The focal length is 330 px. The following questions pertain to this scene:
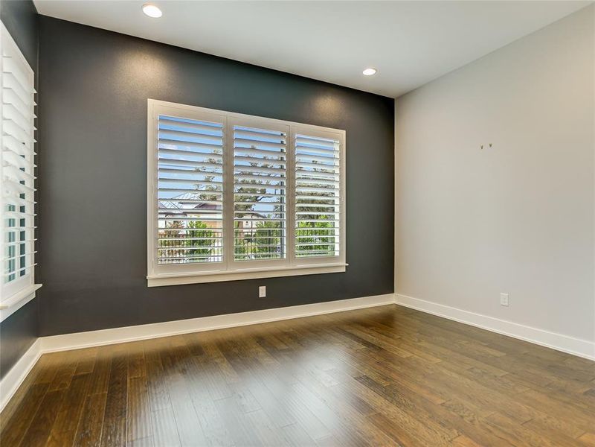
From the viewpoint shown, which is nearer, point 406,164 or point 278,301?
point 278,301

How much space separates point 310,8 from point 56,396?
11.1 feet

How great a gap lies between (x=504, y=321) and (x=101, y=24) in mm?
4799

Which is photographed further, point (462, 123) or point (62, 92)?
point (462, 123)

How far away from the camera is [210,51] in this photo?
3463 mm

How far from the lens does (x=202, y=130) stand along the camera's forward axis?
346cm

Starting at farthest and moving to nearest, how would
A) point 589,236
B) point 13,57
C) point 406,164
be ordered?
1. point 406,164
2. point 589,236
3. point 13,57

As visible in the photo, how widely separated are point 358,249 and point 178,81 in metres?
2.91

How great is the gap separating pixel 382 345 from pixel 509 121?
8.43 feet

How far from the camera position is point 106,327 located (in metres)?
3.07

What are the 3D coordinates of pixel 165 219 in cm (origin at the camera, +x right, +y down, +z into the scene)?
(-130, -4, 327)

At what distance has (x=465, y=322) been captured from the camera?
12.3 feet

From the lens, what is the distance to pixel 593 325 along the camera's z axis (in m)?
2.76

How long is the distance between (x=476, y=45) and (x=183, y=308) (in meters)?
3.97

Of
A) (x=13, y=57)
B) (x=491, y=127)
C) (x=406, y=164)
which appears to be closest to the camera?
(x=13, y=57)

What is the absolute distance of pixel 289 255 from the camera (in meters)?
3.97

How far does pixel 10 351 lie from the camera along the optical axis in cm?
221

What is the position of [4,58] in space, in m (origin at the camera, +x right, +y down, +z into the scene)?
(-1.82, -1.02, 2.06)

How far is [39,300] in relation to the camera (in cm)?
283

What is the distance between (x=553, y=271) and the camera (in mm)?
3020

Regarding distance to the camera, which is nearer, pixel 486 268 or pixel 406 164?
pixel 486 268

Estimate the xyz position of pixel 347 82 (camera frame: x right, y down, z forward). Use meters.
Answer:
(0.64, -1.79, 4.23)

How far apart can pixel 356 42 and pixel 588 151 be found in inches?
88.6
